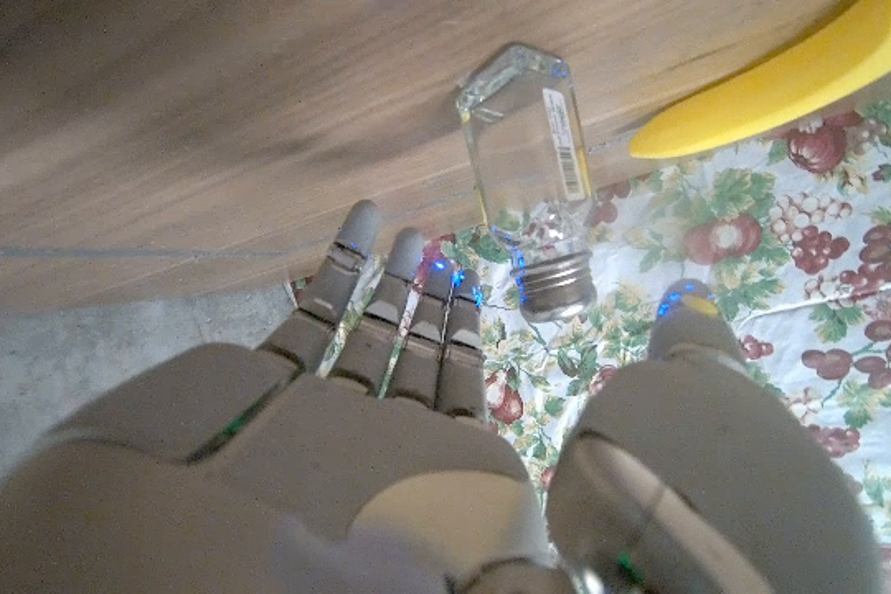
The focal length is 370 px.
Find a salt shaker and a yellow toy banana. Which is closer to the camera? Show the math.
Salt shaker: pixel (523, 182), depth ≈ 14.0 cm
Yellow toy banana: pixel (799, 75), depth ≈ 19.9 cm
Compare the depths: 14.0 < 19.9
Closer: salt shaker
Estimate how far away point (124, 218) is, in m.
0.199
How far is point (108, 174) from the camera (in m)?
0.150
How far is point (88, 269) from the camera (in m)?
0.275
